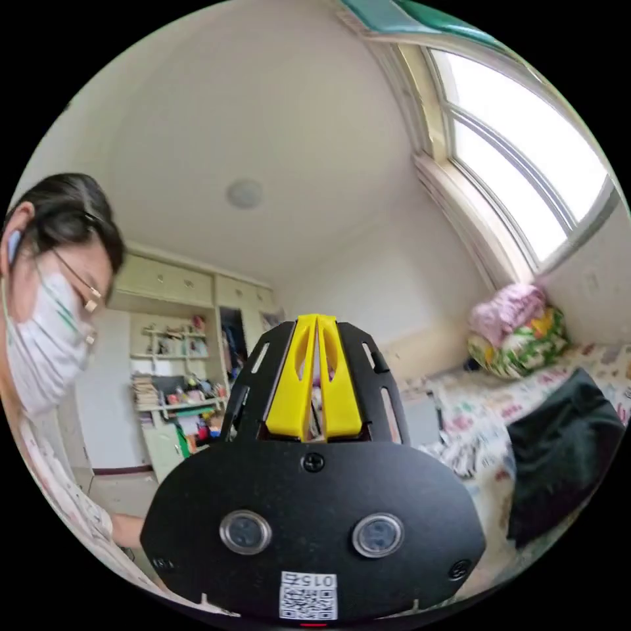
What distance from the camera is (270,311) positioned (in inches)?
194.19

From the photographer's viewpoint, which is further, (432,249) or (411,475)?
(432,249)

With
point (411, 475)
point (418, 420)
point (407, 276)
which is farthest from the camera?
point (407, 276)

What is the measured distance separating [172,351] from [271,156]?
395.2cm

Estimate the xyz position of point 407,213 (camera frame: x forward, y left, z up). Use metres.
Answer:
(3.279, -1.964, 2.276)

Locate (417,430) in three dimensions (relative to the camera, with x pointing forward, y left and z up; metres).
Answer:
(1.204, -0.823, -0.893)

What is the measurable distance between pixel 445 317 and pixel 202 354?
16.244 feet

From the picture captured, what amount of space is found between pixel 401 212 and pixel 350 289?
2.08 metres

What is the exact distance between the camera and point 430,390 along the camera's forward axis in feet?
7.26

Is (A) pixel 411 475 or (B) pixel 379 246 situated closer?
(A) pixel 411 475

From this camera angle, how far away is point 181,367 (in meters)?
3.19

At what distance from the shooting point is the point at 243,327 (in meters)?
4.04

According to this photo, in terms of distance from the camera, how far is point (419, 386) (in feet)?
8.22

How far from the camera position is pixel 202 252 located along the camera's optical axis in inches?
127.57

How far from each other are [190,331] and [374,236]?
15.239ft

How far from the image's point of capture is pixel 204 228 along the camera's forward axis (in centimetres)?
276.1

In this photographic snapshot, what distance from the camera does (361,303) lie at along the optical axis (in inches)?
148.56

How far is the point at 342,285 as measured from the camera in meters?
4.08

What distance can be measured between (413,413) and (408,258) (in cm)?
282.7

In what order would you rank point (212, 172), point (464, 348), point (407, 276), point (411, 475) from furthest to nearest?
point (407, 276) → point (464, 348) → point (212, 172) → point (411, 475)

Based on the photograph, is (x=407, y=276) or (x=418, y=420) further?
(x=407, y=276)

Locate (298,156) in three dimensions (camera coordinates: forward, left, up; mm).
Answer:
(2000, 242, 2301)

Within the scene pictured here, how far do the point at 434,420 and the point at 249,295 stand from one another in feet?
14.71
